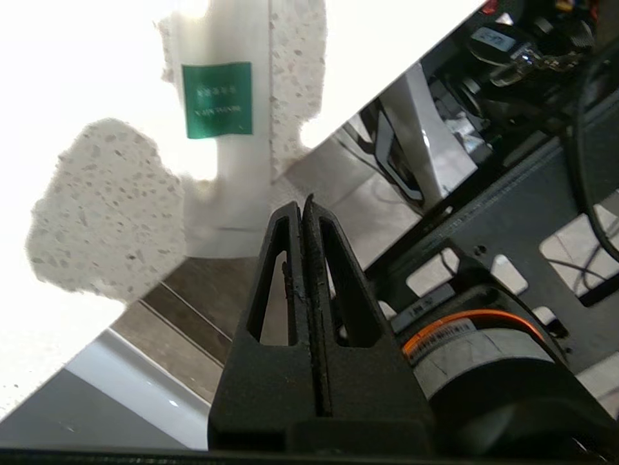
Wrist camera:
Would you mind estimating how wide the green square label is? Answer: 1 inch wide.
